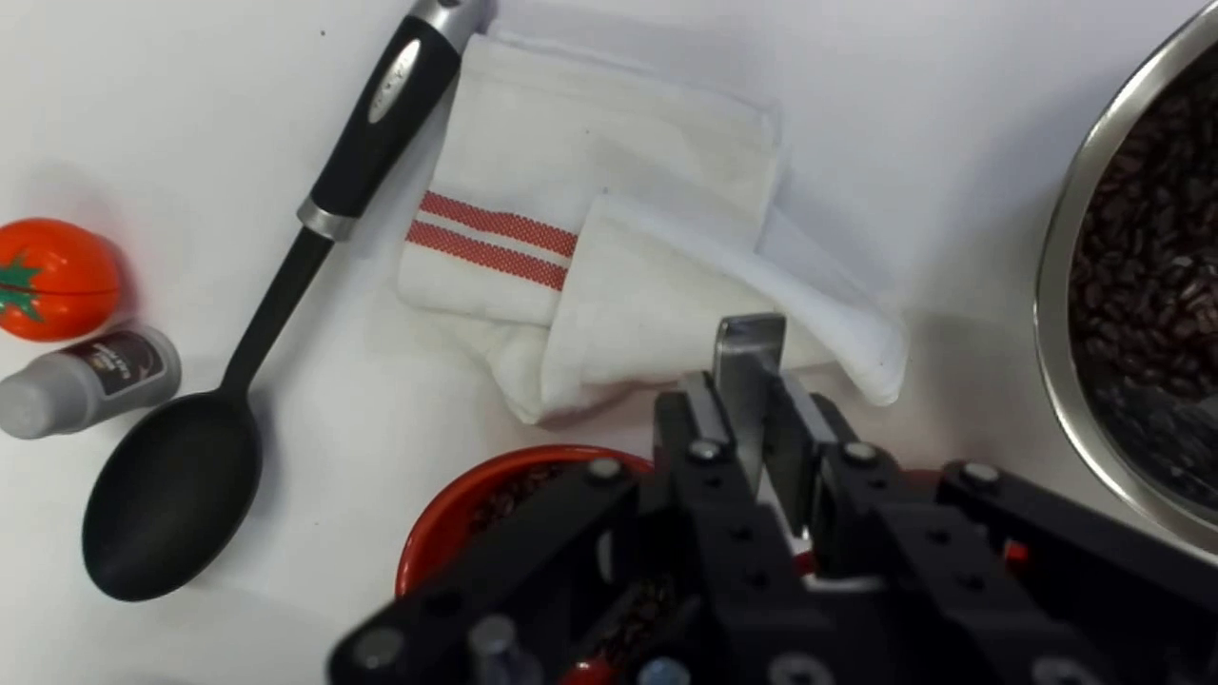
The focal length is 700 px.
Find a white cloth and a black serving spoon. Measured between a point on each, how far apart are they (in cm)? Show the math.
White cloth: pixel (581, 264), depth ≈ 26.9 cm
Black serving spoon: pixel (175, 488), depth ≈ 33.3 cm
Offset in the image plane ≈ 22.0 cm
Depth offset = 33.3 − 26.9 = 6.4 cm
Total distance = √(offset in the image plane² + depth offset²) = √(22.0² + 6.4²) = 22.9 cm
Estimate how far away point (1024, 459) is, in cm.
30.9
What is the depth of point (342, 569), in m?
0.369
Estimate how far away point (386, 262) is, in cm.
32.8
